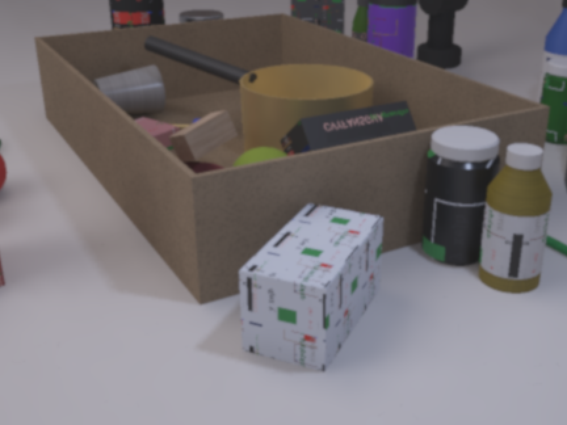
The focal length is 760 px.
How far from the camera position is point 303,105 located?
89.2 cm

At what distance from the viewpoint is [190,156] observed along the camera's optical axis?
87.2 cm

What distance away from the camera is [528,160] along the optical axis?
63.4 cm

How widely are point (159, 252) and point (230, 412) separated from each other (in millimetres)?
248

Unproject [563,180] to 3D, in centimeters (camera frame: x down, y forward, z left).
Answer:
(-3.9, 91.1, -34.2)

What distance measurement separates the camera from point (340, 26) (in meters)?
1.342

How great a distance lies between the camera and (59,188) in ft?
2.974

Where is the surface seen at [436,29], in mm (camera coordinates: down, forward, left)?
(-338, 1386, -282)

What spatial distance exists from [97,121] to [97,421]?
419 millimetres

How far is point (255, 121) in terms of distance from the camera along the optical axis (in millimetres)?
933

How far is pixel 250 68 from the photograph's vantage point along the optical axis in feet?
4.163

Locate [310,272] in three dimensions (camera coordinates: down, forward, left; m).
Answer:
(0.045, 0.568, -0.020)

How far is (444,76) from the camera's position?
91.8cm

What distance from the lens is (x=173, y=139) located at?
34.55 inches
